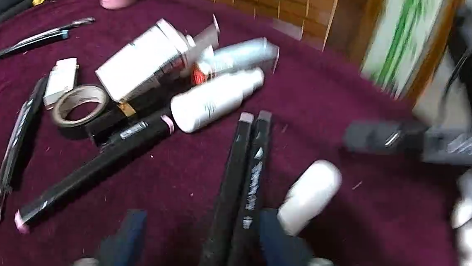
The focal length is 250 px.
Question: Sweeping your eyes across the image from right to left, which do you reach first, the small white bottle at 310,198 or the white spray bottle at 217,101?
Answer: The small white bottle

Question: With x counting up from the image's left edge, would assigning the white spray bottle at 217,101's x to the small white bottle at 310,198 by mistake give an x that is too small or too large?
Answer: Too small

